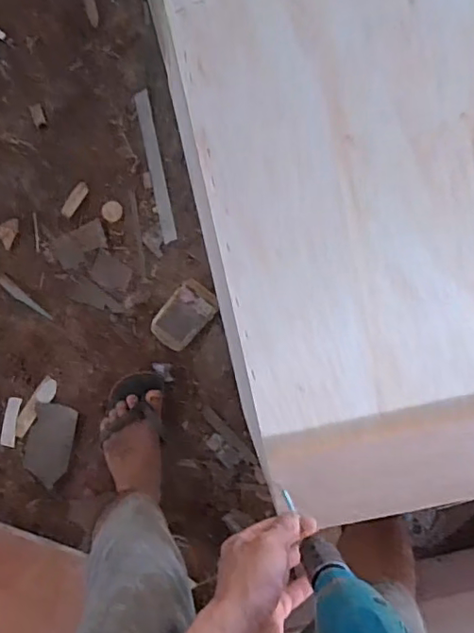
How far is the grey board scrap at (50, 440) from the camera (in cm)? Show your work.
Edges: (65, 405), (45, 487)
Physical size ≈ 15.9 cm
Size in the image = √((65 - 45)² + (487 - 405)²) = 84 px
Focal length ≈ 550 px
Distance = focal length × physical size / size in the image = 550 × 15.9 / 84 = 104.1 cm
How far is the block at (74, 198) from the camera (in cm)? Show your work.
Edges: (86, 183), (63, 216)
Physical size ≈ 7.2 cm
Size in the image = √((86 - 63)² + (216 - 183)²) = 40 px
Distance = focal length × physical size / size in the image = 550 × 7.2 / 40 = 99.0 cm
